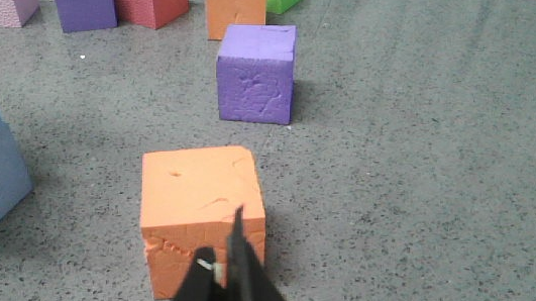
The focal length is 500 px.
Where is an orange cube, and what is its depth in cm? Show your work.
Location: (195, 188)
Edges: (141, 227), (263, 210)
Apparent size = sqrt((263 - 141)**2 + (227 - 210)**2) = 123 px
Real size ~ 6.2 cm
Depth = focal length * real size / apparent size = 500 * 6.2 / 123 = 25.2 cm
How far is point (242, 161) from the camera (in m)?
0.28
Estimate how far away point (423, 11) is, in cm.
57.4
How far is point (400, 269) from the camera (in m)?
0.29
